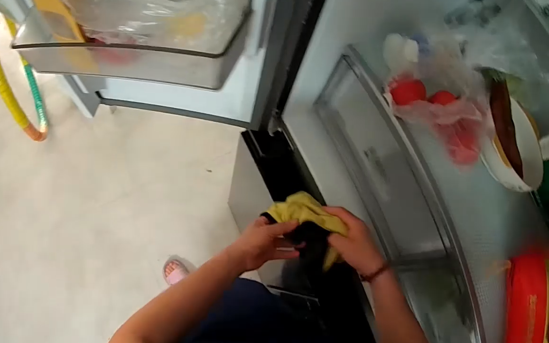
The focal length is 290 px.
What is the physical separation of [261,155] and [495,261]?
53.1 centimetres

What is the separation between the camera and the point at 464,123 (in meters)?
0.344

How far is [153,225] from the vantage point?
4.336ft

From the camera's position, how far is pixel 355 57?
1.425 ft

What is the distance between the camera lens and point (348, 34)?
1.322 feet

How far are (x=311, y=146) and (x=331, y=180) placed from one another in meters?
0.084

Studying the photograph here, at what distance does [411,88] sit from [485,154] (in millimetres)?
180

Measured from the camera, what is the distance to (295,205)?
19.78 inches

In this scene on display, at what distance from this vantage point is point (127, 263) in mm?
1232

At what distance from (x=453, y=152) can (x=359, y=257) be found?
0.216m

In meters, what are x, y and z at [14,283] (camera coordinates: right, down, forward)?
(-1.368, 0.578, 1.008)

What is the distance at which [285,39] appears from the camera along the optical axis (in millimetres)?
382

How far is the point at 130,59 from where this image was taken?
0.267 meters

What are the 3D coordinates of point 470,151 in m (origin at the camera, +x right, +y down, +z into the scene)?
(0.294, -0.036, 0.364)

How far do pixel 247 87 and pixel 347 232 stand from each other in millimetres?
293

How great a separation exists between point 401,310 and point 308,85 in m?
0.415

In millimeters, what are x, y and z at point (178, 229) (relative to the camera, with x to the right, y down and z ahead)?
(-469, 283, 1366)

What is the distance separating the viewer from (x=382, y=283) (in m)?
0.405
